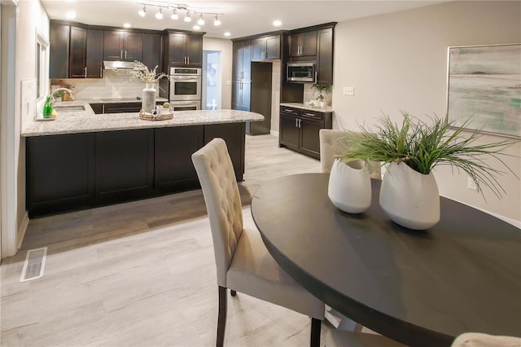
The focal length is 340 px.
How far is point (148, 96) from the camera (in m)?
4.016
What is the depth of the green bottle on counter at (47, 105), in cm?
356.6
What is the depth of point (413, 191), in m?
1.327
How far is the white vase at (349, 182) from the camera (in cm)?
150.5
